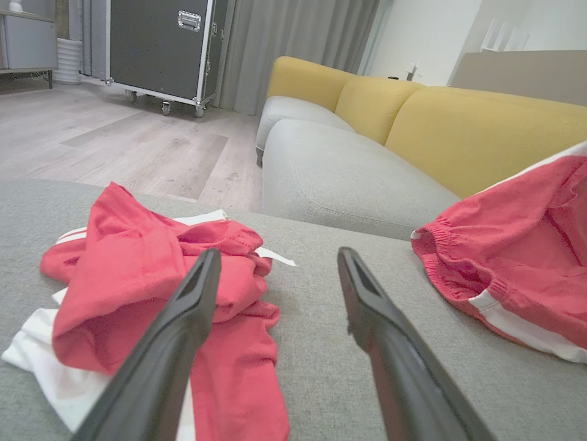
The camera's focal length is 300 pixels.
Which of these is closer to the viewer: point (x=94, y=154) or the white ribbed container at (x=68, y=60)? Point (x=94, y=154)
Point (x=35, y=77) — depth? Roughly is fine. 243cm
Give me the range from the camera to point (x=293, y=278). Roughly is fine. 28cm
